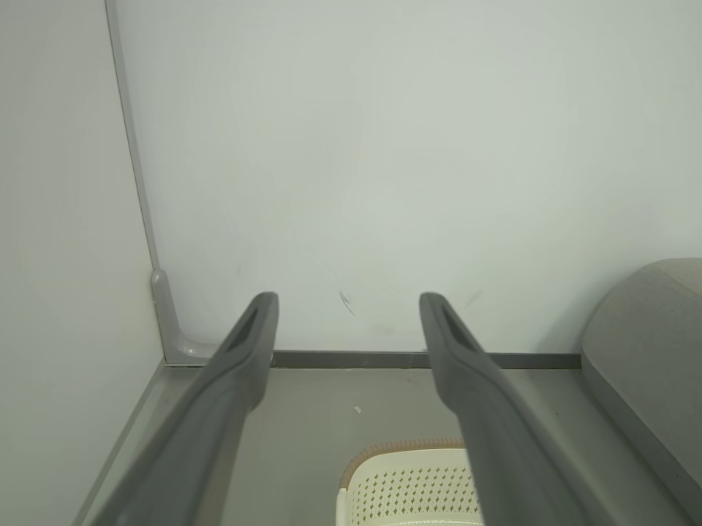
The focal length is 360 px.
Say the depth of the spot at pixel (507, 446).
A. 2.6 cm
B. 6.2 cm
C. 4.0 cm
B
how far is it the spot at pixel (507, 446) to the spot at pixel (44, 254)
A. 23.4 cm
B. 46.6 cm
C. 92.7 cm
B
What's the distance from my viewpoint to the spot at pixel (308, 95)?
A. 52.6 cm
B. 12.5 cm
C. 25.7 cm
A
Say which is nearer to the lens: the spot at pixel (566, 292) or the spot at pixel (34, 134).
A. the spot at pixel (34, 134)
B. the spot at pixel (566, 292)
A
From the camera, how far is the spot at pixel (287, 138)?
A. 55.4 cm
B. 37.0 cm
A
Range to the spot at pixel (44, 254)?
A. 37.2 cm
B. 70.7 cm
A
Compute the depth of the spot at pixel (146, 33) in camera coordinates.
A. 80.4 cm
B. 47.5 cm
B
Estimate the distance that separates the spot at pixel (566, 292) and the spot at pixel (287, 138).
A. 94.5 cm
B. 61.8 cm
B
